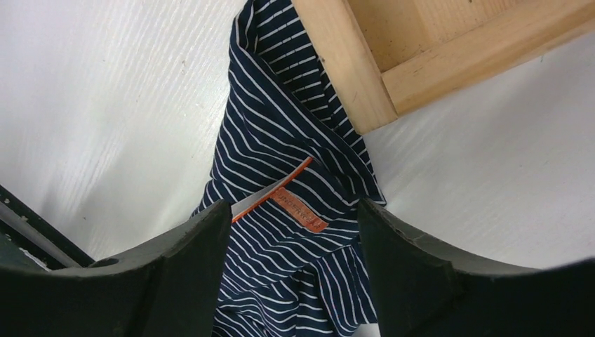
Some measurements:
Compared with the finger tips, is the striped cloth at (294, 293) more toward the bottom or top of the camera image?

bottom

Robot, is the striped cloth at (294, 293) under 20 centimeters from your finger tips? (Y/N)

Y

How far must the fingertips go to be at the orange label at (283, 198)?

0.6 centimeters

